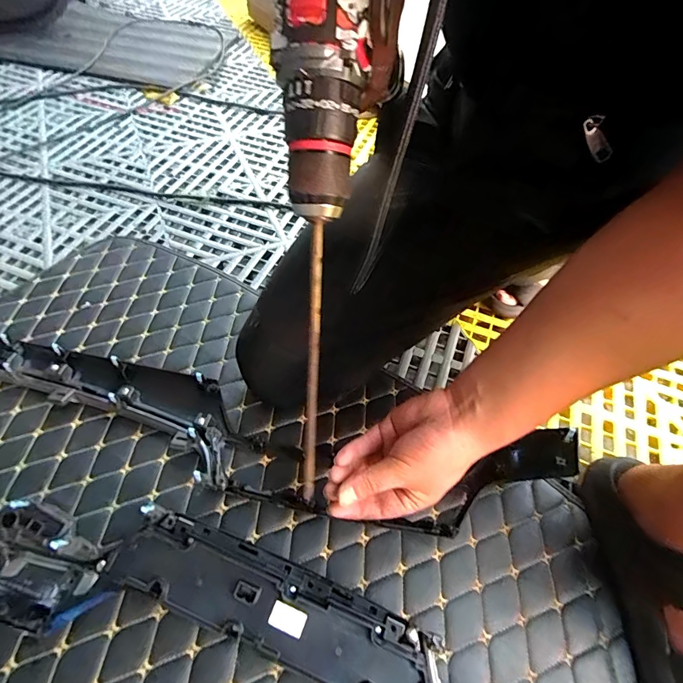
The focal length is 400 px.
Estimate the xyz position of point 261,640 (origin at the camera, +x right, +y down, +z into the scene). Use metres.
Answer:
(-0.071, 0.266, 0.355)

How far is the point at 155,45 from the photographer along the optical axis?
1.248 m

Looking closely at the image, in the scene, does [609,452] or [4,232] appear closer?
[609,452]

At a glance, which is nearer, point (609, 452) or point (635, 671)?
point (635, 671)

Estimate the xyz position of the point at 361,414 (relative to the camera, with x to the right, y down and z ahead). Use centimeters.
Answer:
(2.7, 9.9, 54.8)

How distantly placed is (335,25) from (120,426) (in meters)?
0.504

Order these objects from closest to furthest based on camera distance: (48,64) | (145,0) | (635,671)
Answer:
(635,671) → (48,64) → (145,0)

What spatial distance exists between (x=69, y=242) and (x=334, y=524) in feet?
2.236

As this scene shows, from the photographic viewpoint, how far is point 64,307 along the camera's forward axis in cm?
62.9

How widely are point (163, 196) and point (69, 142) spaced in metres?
0.327

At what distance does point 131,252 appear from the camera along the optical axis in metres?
0.706

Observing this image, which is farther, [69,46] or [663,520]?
[69,46]

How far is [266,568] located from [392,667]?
14.1cm

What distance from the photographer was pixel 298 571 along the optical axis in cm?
39.4

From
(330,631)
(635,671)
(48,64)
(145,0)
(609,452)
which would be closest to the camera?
(330,631)

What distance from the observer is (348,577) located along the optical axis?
17.09 inches

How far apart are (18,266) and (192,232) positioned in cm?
29.5

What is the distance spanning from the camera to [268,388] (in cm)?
46.3

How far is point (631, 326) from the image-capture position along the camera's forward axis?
0.824ft

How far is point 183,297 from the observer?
650 millimetres

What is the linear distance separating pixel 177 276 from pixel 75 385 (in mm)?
231

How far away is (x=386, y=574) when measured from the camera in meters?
0.437

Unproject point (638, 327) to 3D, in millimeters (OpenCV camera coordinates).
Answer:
(185, -9, 249)
